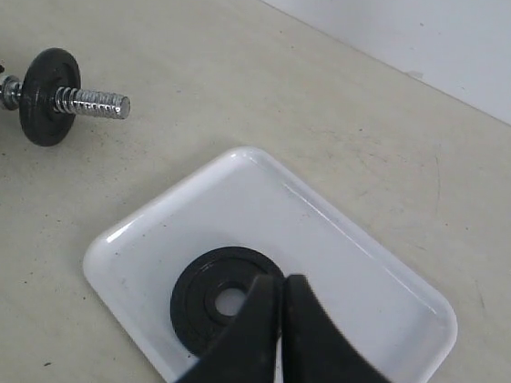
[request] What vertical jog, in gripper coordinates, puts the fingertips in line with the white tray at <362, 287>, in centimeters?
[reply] Down by 13.9 cm.
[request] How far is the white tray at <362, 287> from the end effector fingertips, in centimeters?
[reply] About 27.0 cm.
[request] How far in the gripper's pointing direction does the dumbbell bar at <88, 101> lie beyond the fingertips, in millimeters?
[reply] About 320 mm.
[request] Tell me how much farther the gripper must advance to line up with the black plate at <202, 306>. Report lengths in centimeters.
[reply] About 19.4 cm.
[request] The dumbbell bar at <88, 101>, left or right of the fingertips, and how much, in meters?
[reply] Left by 0.179 m.
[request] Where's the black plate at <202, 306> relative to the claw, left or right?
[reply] Left.
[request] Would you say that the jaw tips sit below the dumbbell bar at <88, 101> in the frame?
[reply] Yes.
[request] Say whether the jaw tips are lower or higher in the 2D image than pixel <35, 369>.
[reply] Higher.
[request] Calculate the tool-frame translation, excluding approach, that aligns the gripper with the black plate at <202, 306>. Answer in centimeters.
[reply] Left by 6.3 cm, then down by 13.6 cm.
